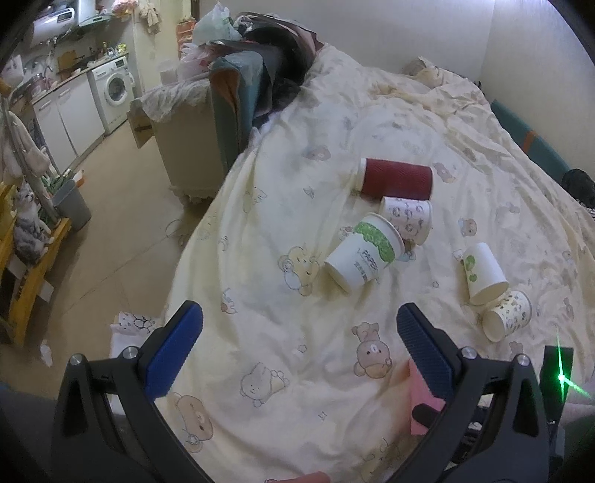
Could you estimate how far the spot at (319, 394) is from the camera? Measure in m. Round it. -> ~0.20 metres
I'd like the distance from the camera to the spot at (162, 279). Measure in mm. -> ~796 millimetres
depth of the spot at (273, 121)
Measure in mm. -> ~491 millimetres
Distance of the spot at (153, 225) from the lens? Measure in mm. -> ~949 millimetres
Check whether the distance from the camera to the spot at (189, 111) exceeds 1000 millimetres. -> no
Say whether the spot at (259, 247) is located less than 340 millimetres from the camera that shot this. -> yes
